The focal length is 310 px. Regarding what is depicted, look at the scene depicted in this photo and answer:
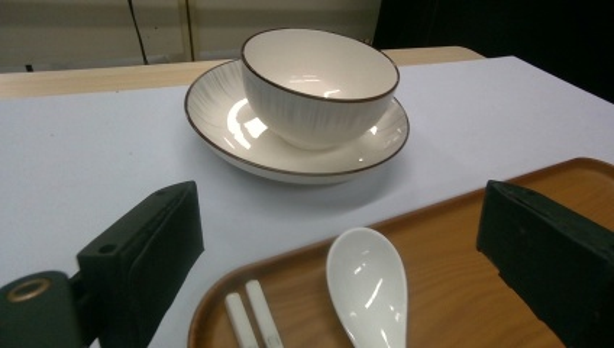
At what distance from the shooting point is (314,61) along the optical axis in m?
0.267

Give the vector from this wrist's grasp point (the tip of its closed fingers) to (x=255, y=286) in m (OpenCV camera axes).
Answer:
(-0.036, 0.050, 0.046)

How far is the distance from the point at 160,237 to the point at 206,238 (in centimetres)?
12.3

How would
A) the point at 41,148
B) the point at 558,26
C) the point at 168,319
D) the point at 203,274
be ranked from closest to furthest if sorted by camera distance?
the point at 168,319 < the point at 203,274 < the point at 41,148 < the point at 558,26

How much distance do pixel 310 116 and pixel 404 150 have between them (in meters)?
0.124

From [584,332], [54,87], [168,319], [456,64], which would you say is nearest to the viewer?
[584,332]

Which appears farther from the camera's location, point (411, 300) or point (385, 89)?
point (385, 89)

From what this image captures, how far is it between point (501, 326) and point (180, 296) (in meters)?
0.170

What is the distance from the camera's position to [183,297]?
15.9cm

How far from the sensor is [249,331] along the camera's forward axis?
0.468 feet

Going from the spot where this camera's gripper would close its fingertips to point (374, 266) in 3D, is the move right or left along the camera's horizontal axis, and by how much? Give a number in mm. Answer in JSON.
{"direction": "right", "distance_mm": 26}

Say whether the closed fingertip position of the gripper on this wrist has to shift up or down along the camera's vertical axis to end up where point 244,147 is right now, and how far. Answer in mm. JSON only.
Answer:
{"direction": "up", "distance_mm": 27}

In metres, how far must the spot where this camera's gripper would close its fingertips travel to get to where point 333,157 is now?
0.140

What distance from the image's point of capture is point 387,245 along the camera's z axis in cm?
17.2

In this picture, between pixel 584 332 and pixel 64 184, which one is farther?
pixel 64 184

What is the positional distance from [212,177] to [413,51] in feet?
1.524

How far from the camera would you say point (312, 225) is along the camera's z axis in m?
0.205

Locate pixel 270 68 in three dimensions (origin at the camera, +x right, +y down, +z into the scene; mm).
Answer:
(-29, -84, 252)

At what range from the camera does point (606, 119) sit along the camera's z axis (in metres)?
0.396

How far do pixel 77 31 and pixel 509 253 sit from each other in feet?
4.628

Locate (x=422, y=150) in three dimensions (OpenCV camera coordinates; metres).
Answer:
(0.107, -0.021, 0.288)

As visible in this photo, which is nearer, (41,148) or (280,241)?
(280,241)

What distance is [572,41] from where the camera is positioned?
84.5cm

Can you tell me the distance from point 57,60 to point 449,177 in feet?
4.511

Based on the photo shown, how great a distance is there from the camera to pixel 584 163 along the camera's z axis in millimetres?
290

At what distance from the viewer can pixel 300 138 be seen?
0.216 meters

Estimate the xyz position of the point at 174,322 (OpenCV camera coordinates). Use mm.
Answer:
(-63, 72, 150)
